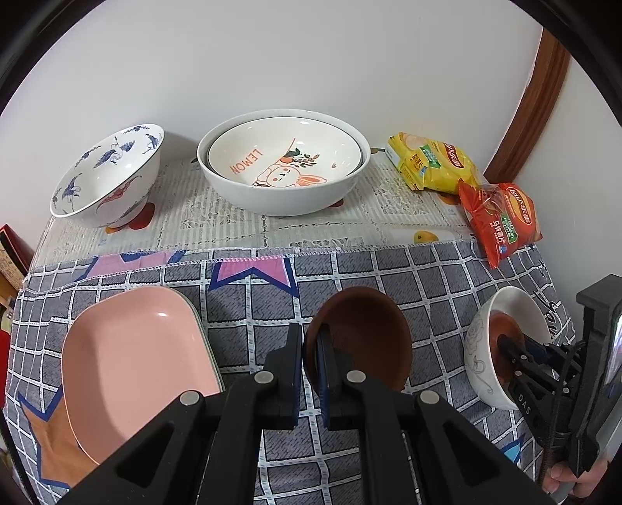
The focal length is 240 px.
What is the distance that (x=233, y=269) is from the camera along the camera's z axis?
21.3 cm

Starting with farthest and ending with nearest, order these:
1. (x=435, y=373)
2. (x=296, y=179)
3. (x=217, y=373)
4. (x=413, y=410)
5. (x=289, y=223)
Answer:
(x=296, y=179) > (x=289, y=223) > (x=435, y=373) > (x=217, y=373) > (x=413, y=410)

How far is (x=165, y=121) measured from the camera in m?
0.26

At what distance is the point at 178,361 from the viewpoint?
159 mm

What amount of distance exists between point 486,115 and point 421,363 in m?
0.51

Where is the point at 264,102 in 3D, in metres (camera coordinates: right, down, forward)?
(-0.062, -0.244, 0.281)

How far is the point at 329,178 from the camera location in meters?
0.28

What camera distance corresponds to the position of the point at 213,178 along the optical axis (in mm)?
199

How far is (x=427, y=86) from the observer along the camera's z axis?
0.906 feet

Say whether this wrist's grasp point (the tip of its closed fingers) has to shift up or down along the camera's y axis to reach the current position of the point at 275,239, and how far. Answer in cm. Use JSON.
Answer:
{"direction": "up", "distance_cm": 6.5}

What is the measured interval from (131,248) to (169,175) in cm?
13.9

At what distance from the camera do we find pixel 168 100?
0.762 feet

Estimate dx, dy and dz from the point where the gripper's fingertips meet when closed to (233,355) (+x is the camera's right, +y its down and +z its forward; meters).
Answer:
(-0.059, 0.034, 0.046)

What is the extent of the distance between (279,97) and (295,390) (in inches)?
14.08

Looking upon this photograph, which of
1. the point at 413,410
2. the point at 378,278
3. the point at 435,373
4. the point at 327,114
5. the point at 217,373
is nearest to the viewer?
the point at 413,410

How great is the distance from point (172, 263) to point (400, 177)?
1.097 ft

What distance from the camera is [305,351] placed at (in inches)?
4.04

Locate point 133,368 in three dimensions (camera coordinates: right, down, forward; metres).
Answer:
(-0.147, 0.083, 0.149)

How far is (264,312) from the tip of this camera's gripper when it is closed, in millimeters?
81

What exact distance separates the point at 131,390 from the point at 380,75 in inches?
19.29

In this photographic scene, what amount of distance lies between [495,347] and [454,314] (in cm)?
6.0

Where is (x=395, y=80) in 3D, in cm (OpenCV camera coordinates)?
(13.9, -30.0, 26.9)

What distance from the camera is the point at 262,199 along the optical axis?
20.5 cm

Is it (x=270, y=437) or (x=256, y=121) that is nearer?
(x=270, y=437)

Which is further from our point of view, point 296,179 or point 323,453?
point 296,179

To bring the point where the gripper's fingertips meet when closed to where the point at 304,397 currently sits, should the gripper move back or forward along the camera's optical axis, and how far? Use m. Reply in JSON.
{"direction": "forward", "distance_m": 0.038}

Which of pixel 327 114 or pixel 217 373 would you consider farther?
pixel 327 114
